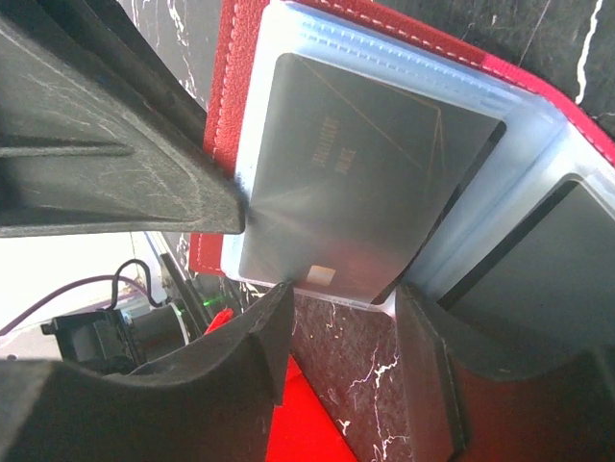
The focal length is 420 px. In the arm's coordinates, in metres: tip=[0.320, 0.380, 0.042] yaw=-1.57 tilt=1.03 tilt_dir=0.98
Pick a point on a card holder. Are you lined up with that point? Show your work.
Card holder: pixel (353, 38)
Going straight down, the gripper lands at: (344, 288)
Gap right in the picture ~ 0.028 m
Gap up in the picture ~ 0.079 m
Picture right, in the arm's axes = (cos(yaw), sin(yaw)) = (cos(-1.57), sin(-1.57)) = (0.001, -1.000)
Picture up, in the arm's axes = (-sin(yaw), cos(yaw)) = (1.000, 0.001)
Move = gap right * picture right + gap up * picture up = 0.028 * (0.001, -1.000) + 0.079 * (1.000, 0.001) = (0.079, -0.028) m
New position = tip + move = (0.320, 0.380) + (0.079, -0.028) = (0.399, 0.352) m
Length of the move = sqrt(0.079**2 + (-0.028)**2) = 0.084 m
Lined up (within 0.02 m)? 0.084 >= 0.02, so no
